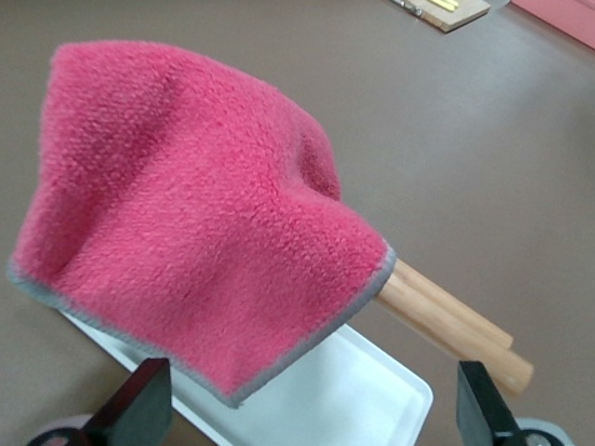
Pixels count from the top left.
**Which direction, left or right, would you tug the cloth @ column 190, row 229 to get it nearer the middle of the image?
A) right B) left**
A)

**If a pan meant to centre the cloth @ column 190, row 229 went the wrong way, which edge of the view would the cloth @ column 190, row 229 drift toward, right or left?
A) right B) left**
B)

